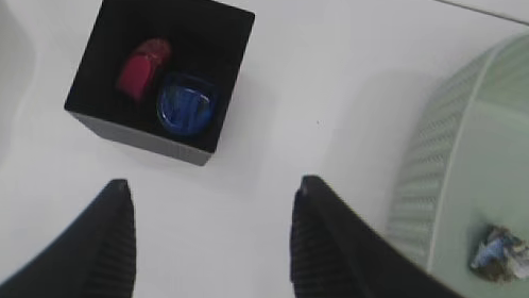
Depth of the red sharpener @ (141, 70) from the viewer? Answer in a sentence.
The camera is separated from the red sharpener @ (141, 70) by 0.283 m.
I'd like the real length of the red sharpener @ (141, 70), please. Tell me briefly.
End to end, the red sharpener @ (141, 70) spans about 0.039 m.
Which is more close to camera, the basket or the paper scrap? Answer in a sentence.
The nearer to the camera, of the basket and the paper scrap, is the basket.
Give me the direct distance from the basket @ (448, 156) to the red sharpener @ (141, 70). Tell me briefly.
The basket and the red sharpener @ (141, 70) are 0.161 m apart.
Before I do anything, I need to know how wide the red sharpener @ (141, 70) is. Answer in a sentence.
The span of the red sharpener @ (141, 70) from edge to edge is 0.017 m.
